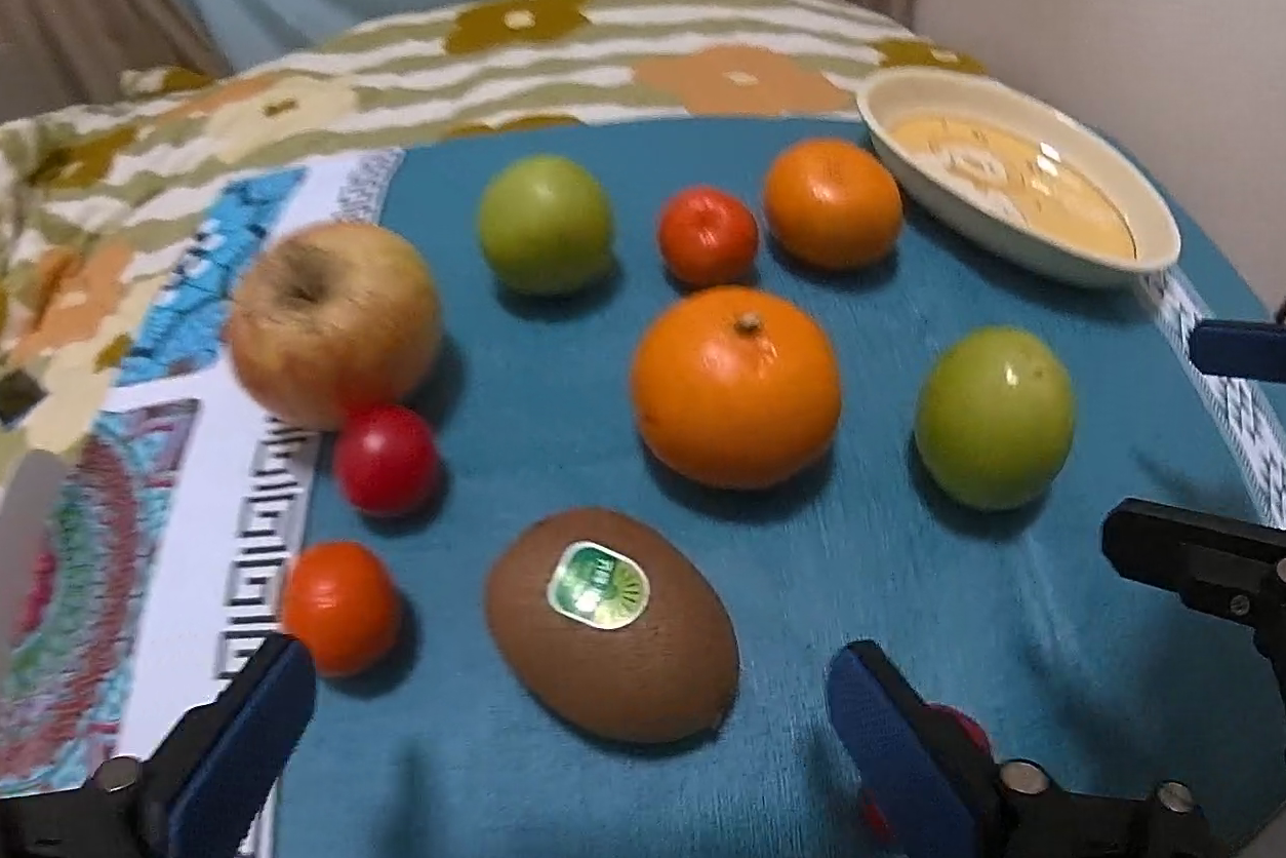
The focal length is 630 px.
From where the picture was taken, the kiwi is about 0.132 meters away.
A grasp on the small orange fruit located at <734, 380> requires a jaw opening of about 0.057 meters.
From the image, the width of the kiwi is estimated at 0.064 meters.
In camera coordinates, the small orange fruit located at <734, 380> has a depth of 0.155 meters.
In terms of distance to the camera, between the green round fruit located at <997, 402> and the bowl the larger belongs to the bowl.
